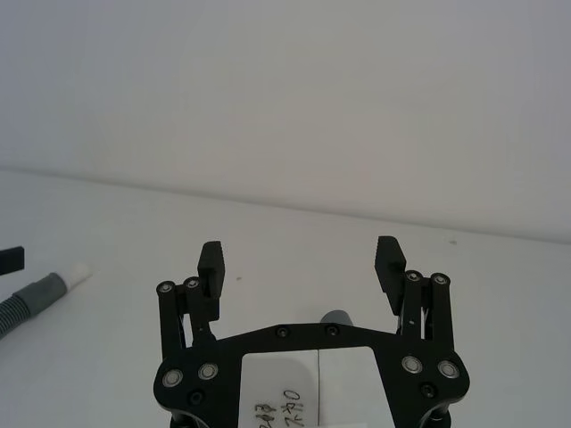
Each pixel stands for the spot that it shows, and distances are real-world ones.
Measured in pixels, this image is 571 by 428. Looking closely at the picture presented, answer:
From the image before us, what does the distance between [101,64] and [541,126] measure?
52.9cm

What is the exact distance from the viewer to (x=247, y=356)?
113mm

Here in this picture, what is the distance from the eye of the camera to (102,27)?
411 mm

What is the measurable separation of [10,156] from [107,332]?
1.320ft

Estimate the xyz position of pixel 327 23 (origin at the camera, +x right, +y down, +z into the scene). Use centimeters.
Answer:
(4.3, -20.2, 36.9)

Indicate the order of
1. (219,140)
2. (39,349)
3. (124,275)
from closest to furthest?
1. (39,349)
2. (124,275)
3. (219,140)

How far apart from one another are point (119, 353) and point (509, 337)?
13.93 inches

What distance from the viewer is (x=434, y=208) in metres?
0.467

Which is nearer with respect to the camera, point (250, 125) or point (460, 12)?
point (460, 12)

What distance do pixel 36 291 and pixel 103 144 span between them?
253 mm

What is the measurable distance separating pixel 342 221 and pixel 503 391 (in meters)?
0.254

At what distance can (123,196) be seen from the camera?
0.495 meters

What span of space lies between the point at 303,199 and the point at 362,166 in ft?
0.309

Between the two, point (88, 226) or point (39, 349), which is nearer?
point (39, 349)

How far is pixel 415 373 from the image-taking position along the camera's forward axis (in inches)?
4.19

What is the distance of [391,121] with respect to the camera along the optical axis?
0.415m

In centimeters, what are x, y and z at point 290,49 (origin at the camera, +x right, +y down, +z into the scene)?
(0.4, -18.4, 39.0)

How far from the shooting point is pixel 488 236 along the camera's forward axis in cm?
45.9

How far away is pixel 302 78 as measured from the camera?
0.405 metres

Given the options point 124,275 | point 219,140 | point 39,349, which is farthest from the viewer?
point 219,140

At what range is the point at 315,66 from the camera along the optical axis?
0.395 meters

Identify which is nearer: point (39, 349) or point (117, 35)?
point (39, 349)

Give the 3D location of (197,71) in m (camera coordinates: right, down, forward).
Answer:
(-0.108, -0.172, 0.421)
